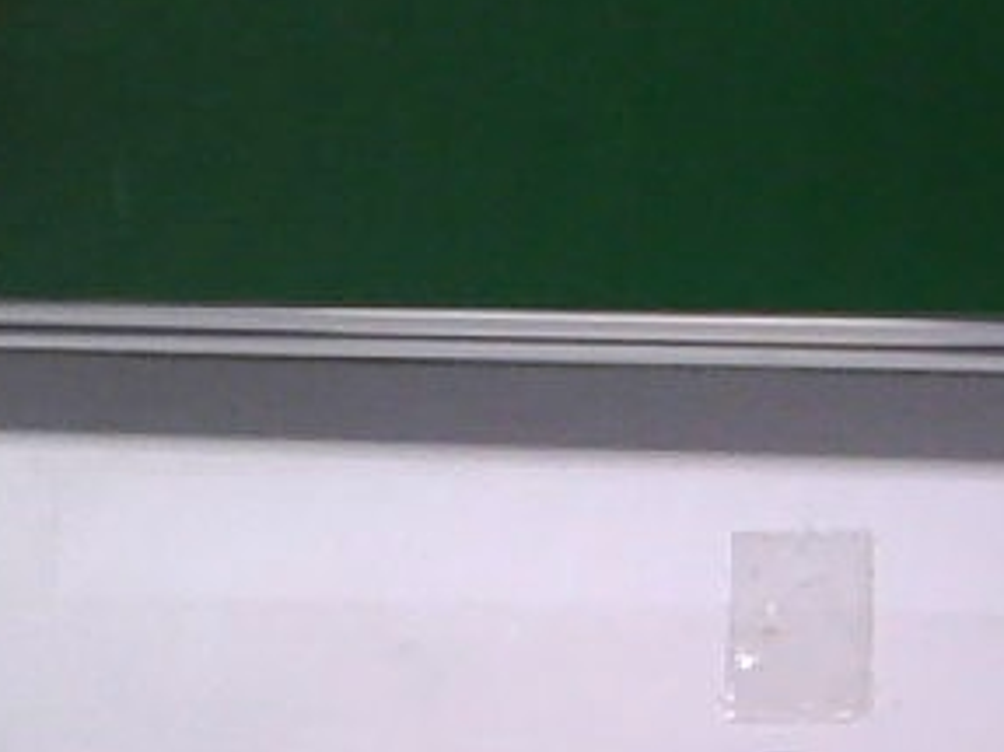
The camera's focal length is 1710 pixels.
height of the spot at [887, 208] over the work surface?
0.067 meters
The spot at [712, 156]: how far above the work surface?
0.067 meters
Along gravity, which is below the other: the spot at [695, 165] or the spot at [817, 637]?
the spot at [817, 637]
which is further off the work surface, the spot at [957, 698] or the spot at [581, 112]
the spot at [581, 112]
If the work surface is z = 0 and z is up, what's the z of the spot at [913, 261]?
0.067 meters
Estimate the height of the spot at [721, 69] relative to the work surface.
0.067 meters
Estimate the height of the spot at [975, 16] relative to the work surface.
0.067 meters
